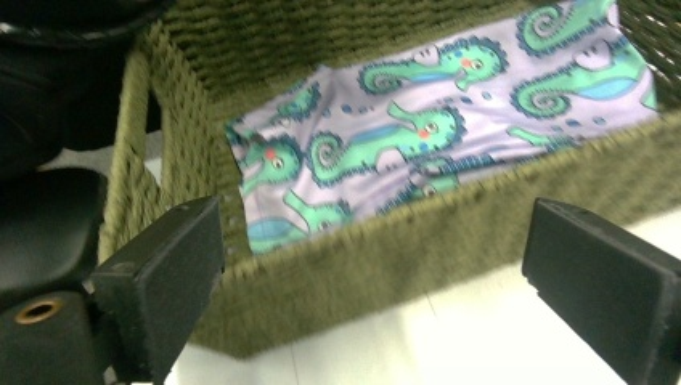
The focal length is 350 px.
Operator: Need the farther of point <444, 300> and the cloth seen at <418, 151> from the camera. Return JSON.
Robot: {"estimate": "cloth seen at <418, 151>"}
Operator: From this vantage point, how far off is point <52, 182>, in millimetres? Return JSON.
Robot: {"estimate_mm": 238}
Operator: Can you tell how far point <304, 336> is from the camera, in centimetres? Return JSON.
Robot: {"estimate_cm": 21.5}
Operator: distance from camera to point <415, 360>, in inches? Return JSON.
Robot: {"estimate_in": 8.0}
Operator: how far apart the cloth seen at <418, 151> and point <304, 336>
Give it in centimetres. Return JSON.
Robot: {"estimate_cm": 14.7}
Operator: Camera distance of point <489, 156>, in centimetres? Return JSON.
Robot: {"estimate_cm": 22.5}
